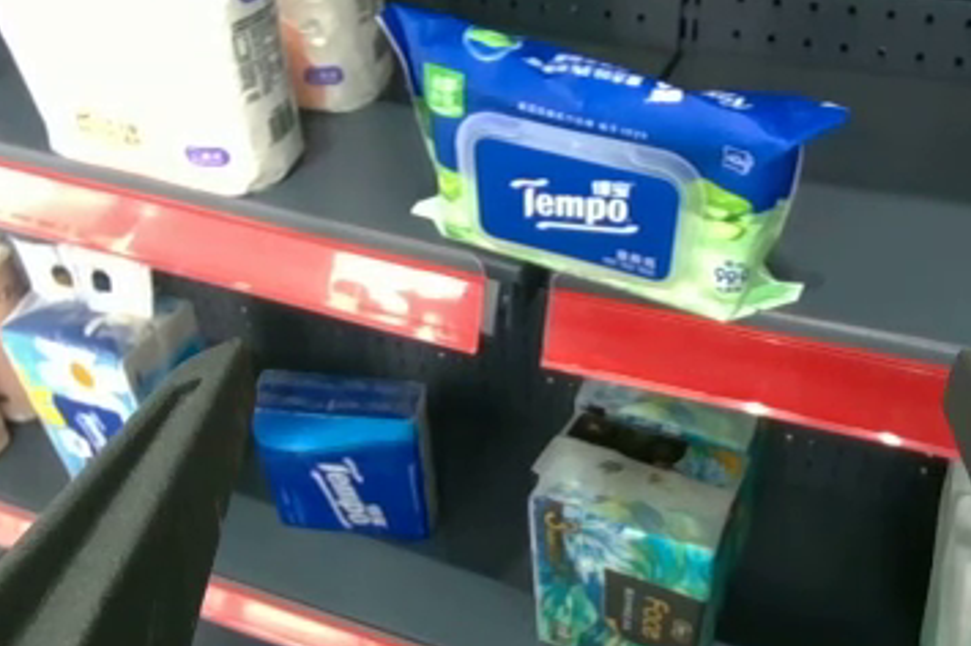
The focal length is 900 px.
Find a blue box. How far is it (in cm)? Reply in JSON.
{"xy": [340, 428], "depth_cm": 66.7}
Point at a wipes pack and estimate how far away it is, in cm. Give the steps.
Position in the image: (614, 173)
Edges: (567, 272), (614, 67)
Span in pixels = √((614 − 567)² + (272 − 67)²) = 210 px
Real span ≈ 8.9 cm
Distance from the camera = focal length × real span ÷ span in pixels = 900 × 8.9 ÷ 210 = 38.1 cm
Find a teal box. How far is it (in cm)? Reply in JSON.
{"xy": [91, 359], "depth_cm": 64.5}
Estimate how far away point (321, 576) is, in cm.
70.7
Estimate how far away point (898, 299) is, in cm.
39.9
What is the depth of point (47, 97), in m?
0.46
